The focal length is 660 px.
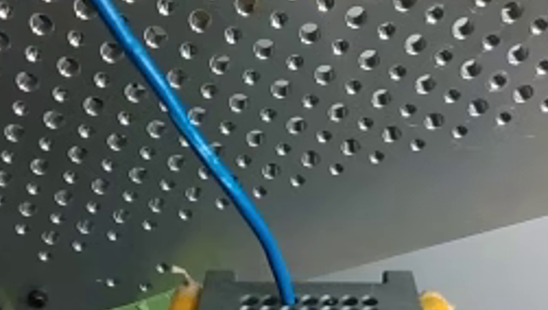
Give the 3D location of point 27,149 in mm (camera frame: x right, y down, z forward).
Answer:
(-113, -2, 310)

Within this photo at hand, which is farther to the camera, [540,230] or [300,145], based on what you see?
[540,230]

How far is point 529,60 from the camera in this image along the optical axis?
285 mm

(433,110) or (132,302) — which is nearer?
(433,110)

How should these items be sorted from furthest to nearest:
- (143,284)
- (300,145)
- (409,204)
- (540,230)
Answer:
1. (540,230)
2. (143,284)
3. (409,204)
4. (300,145)

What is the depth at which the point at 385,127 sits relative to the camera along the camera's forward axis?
11.98 inches

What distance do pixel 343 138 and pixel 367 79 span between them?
0.104 feet

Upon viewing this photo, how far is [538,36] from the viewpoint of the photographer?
278 mm

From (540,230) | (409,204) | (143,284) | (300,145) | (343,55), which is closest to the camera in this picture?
(343,55)

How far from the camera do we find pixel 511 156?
1.029 feet

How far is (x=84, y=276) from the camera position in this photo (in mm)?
357

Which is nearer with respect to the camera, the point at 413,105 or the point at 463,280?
the point at 413,105

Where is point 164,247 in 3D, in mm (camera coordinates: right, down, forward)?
(-58, 49, 346)

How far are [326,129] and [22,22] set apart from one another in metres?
0.134

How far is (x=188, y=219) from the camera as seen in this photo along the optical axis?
335mm

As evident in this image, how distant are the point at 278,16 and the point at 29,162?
13.6cm

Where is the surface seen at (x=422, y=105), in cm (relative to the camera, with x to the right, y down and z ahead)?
(6.7, -2.2, 29.8)

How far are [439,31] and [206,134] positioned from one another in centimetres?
11.2

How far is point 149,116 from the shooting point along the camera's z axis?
0.300 m

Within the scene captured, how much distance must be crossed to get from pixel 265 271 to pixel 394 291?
24.0cm

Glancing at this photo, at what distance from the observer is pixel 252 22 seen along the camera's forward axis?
275 millimetres

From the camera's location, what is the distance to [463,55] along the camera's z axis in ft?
0.931

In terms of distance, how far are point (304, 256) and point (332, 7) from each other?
0.458 ft
